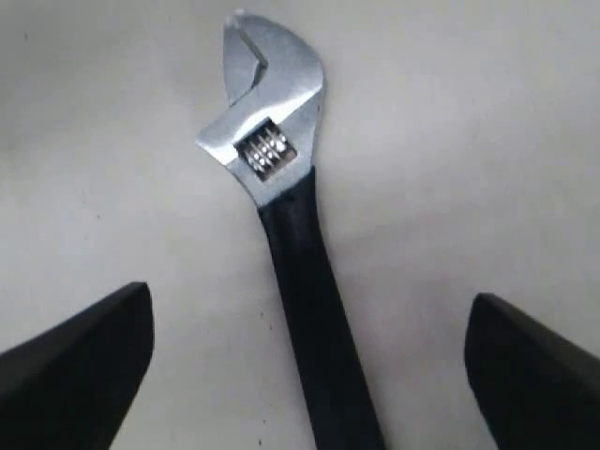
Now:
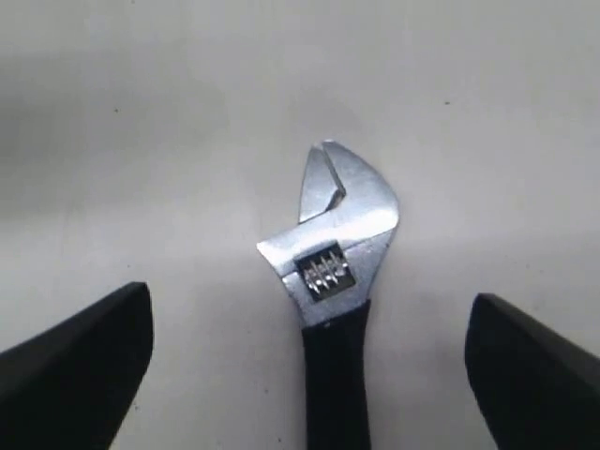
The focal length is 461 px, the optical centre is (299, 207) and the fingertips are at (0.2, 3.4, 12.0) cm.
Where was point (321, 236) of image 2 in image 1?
[254, 115]
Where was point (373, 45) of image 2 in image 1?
out of view
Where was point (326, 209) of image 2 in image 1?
[252, 85]
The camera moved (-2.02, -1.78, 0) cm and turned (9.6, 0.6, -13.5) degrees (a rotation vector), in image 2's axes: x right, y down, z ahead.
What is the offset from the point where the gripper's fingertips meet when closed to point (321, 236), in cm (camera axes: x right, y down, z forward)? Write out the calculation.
Same point in image 1: (254, 115)
Lens distortion: small
Corrected for the turn = (254, 115) rotated by (-9.6, -0.6, 13.5) degrees = (263, 184)
Shift in x = 263 - 321 = -58 px
Pixels from centre = 263 - 299 = -36 px
Depth = (focal length × move right - pixels from centre × move ahead) / shift = (461 × (-2.02) - (-36) × 0) / (-58) = (-931.22 - 0) / (-58) = -931.22 / (-58) = 16.1 cm
Right of the camera = (x - centre x) × depth / focal length = (321 - 299) × 16.1 / 461 = 0.8 cm
Down from the camera = (y - centre y) × depth / focal length = (236 - 207) × 16.1 / 461 = 1.0 cm
From the fingertips = (right, down, depth) - fingertips = (0.8, 1.0, 16.1) - (0.2, 3.4, 12.0) = (0.6, -2.4, 4.1) cm
Between the fingers? no
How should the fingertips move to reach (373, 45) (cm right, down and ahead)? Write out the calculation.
Same point in image 1: out of view, so can't triangulate
Depth ≈ 17.1 cm
Right of the camera = (x - centre x) × depth / focal length = (373 - 299) × 17.1 / 461 = 2.7 cm
Down from the camera = (y - centre y) × depth / focal length = (45 - 207) × 17.1 / 461 = -6.0 cm
From the fingertips = (right, down, depth) - fingertips = (2.7, -6.0, 17.1) - (0.2, 3.4, 12.0) = (2.5, -9.4, 5.1) cm
Between the fingers? no
